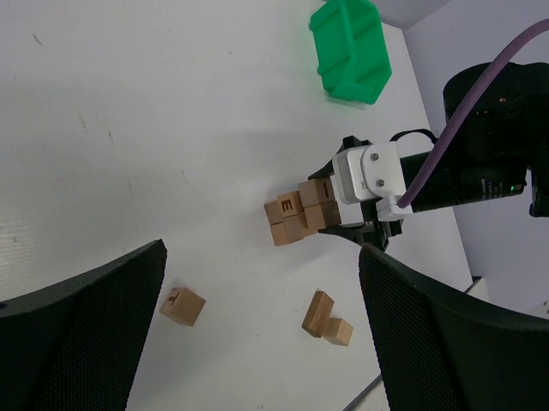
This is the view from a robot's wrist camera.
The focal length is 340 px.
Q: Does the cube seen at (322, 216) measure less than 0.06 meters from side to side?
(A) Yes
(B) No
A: (A) Yes
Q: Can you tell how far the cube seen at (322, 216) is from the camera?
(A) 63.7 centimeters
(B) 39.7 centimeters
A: (B) 39.7 centimeters
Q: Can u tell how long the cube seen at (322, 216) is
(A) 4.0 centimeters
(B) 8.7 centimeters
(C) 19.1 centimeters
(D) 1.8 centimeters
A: (A) 4.0 centimeters
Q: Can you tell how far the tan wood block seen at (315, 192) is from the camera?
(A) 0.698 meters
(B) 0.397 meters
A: (B) 0.397 meters
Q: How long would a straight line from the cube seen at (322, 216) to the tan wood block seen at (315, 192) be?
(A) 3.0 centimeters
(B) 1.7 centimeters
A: (A) 3.0 centimeters
